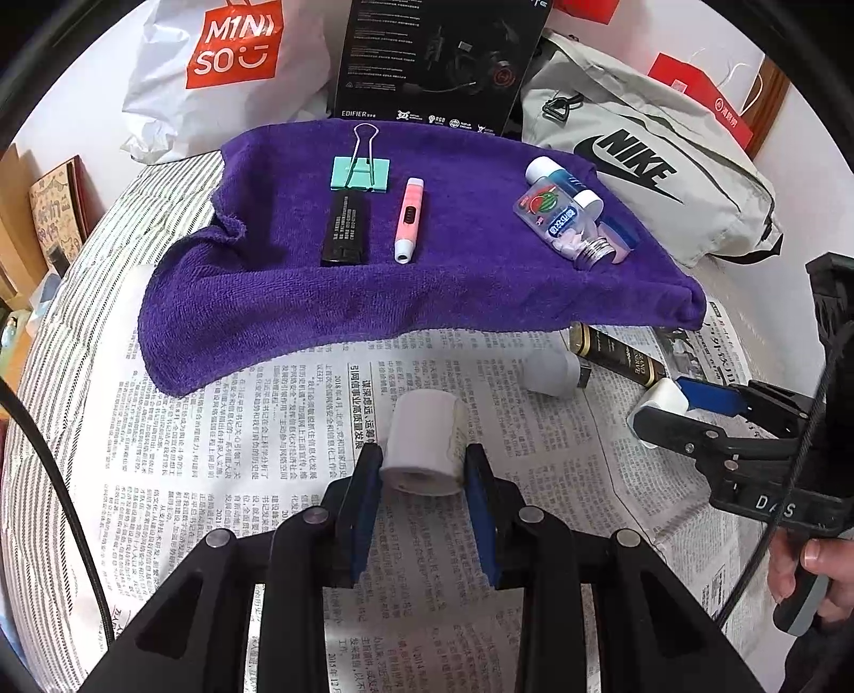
If the image were rotated 180 degrees, which side would the purple towel @ <241, 292> be on, left or right?
A: left
B: right

B

If you spun the picture half a turn, which of the green binder clip or the white roll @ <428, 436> would sit lower in the frame?
A: the green binder clip
B: the white roll

A

If you cut the photo in half but wanted to keep the part of the grey Nike bag @ <656, 147>, which half would you keep, left or right?
A: left
B: right

B

